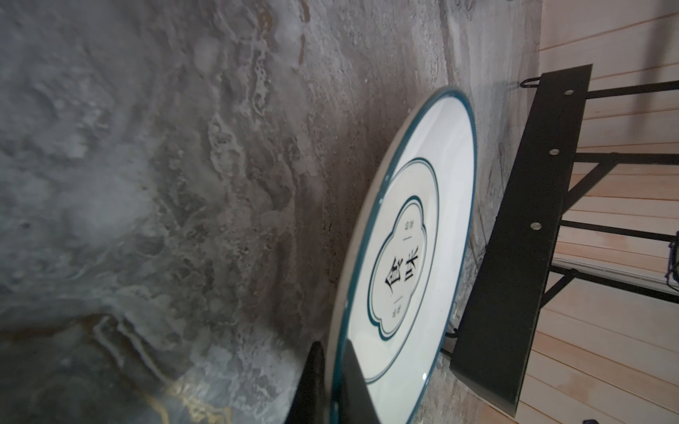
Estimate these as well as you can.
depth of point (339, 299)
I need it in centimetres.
The camera is 7.1 centimetres from point (339, 299).
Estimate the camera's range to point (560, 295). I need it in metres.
Estimated at 0.725 metres.
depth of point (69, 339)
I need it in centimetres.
6.1 centimetres or so.
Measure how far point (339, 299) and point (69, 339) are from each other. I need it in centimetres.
7.1 centimetres
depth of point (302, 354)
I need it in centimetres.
Somewhere near 12.2 centimetres.
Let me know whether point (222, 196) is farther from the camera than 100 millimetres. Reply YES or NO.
NO
